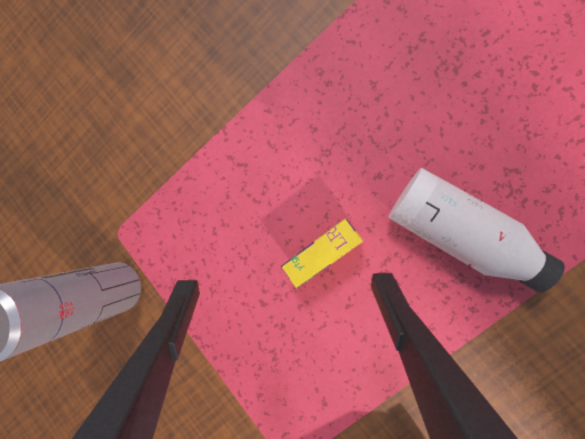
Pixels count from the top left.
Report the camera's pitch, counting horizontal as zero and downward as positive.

79 degrees.

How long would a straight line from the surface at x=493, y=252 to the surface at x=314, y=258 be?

13 centimeters.

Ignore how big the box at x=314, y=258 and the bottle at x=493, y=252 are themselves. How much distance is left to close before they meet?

3 centimeters.

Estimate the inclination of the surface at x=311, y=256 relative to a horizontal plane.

0 degrees.

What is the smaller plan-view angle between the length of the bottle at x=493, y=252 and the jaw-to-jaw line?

34 degrees.

